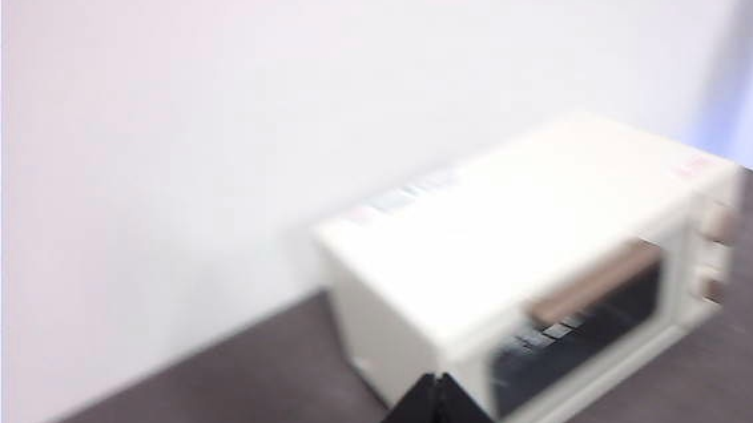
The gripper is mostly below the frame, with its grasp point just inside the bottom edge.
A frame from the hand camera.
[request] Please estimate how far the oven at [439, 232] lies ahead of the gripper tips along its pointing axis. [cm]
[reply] about 40.9 centimetres
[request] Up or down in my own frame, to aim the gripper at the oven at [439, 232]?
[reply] down
